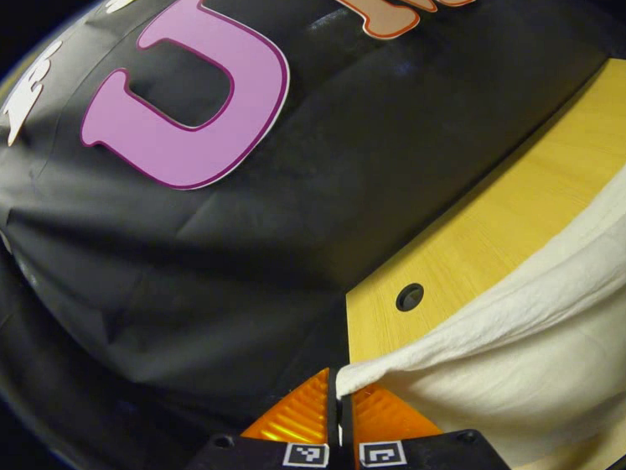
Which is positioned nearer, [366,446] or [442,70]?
[366,446]

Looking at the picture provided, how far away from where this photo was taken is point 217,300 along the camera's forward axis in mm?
454

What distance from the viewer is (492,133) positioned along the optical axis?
351 mm

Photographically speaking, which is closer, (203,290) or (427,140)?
(427,140)

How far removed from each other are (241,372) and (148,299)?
0.829 feet

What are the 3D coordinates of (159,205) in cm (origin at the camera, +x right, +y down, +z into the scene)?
(-23.7, -5.5, 36.4)

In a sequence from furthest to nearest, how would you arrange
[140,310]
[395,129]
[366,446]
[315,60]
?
[140,310] → [395,129] → [315,60] → [366,446]

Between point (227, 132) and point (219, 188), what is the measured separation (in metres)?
0.09

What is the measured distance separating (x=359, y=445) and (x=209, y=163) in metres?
0.38

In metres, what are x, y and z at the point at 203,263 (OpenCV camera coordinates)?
(-0.185, 0.052, 0.422)

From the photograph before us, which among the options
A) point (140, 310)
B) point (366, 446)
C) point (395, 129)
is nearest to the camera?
point (366, 446)

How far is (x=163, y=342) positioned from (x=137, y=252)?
0.700 feet

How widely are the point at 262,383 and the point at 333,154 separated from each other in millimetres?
530

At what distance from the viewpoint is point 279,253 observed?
1.432 ft

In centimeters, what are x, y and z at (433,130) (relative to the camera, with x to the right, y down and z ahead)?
(17.8, -18.5, 35.0)

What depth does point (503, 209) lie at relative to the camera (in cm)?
35.3

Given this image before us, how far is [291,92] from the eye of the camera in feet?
1.01

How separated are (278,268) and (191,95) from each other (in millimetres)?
341

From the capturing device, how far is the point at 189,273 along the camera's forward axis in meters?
0.42

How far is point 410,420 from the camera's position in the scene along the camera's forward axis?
72 millimetres

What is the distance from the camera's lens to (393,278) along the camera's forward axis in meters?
0.48

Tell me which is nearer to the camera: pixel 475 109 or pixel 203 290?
pixel 475 109

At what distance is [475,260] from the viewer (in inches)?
13.27
